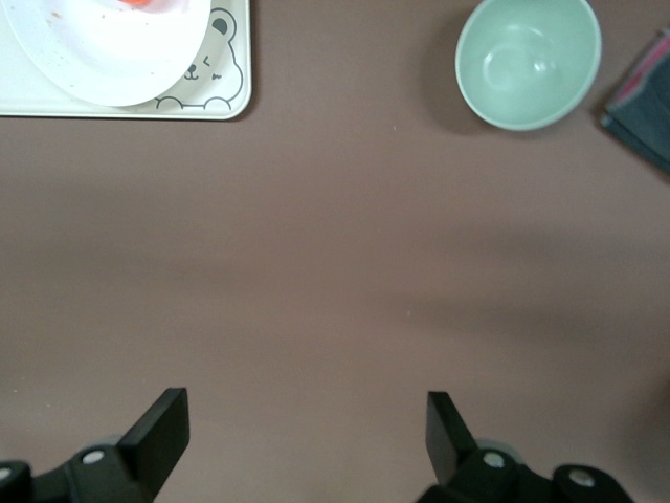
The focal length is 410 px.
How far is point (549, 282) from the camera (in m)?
0.454
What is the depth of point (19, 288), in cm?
54.0
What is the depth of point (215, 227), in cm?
48.4
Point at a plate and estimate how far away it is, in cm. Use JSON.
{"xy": [112, 52], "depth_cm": 44.2}
